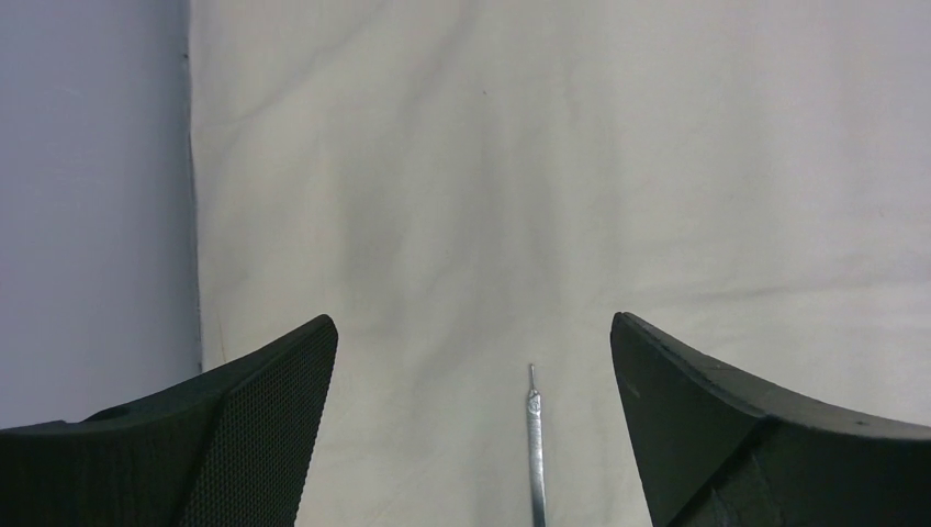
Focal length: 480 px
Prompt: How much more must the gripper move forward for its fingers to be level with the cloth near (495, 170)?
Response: 193 mm

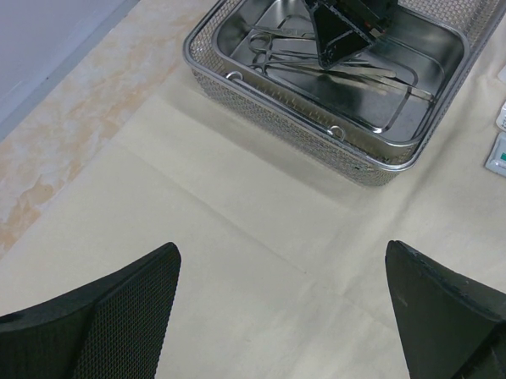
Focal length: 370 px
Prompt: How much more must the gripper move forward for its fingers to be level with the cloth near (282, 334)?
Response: 43 mm

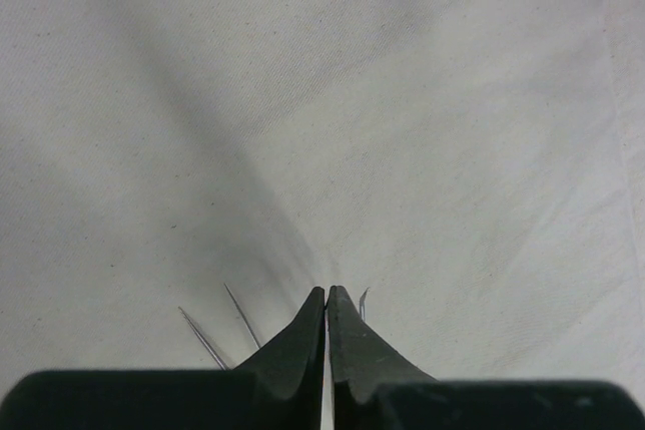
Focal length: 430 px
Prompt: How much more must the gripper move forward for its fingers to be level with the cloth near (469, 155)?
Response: 58 mm

